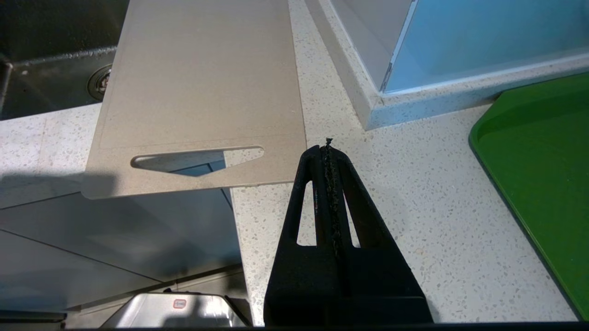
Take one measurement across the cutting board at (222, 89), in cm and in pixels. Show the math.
Physical size ≈ 24.7 cm
Endpoints: (104, 100), (297, 83)
Size in pixels = √((297 - 104)² + (100 - 83)²) = 194 px
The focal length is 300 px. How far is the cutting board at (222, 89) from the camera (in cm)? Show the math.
Distance from the camera = focal length · physical size / size in pixels = 300 · 24.7 / 194 = 38.2 cm
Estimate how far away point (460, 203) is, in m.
0.312
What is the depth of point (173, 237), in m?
0.622
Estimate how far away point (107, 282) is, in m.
0.800
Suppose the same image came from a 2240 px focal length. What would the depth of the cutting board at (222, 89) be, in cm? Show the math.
Distance from the camera = focal length · physical size / size in pixels = 2240 · 24.7 / 194 = 285.2 cm
